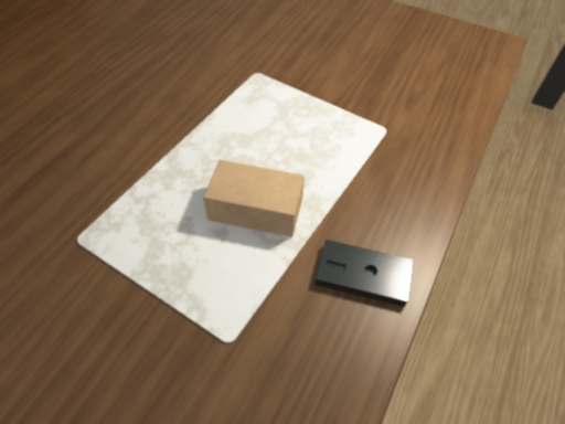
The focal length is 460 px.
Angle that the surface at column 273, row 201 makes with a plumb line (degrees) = 90°
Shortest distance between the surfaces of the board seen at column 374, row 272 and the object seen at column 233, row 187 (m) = 0.04 meters
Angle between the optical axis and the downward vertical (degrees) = 35°
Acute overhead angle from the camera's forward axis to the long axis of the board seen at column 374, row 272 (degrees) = 76°
